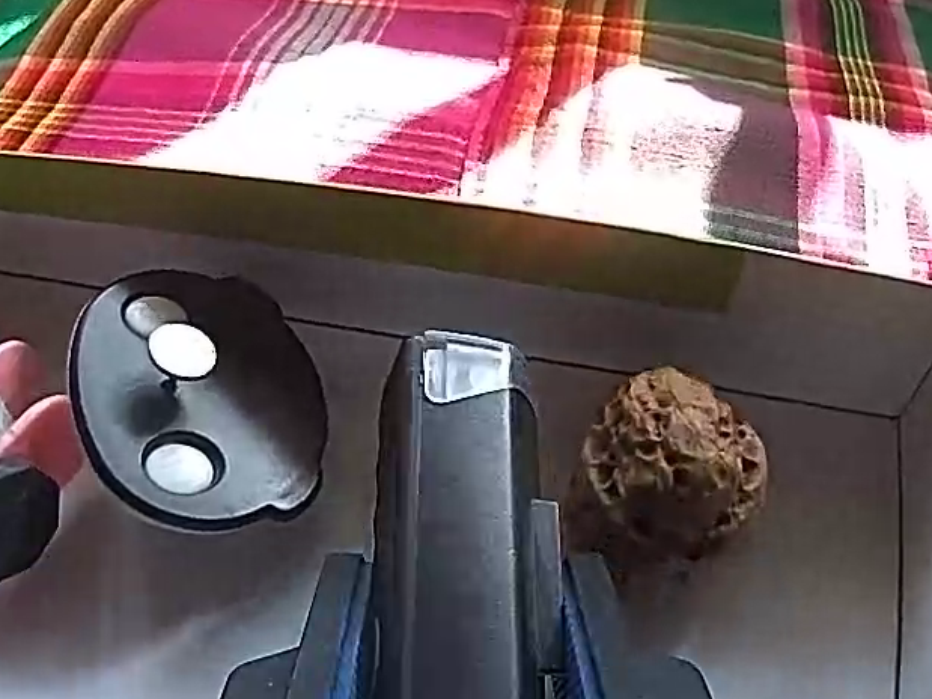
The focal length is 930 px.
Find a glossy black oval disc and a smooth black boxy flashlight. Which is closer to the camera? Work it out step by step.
Glossy black oval disc: pixel (197, 419), depth ≈ 13.4 cm
Smooth black boxy flashlight: pixel (456, 592), depth ≈ 10.3 cm
Depths: 10.3 < 13.4
Closer: smooth black boxy flashlight
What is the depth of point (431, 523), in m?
0.108
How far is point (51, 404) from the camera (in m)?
0.136
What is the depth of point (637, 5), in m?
0.225
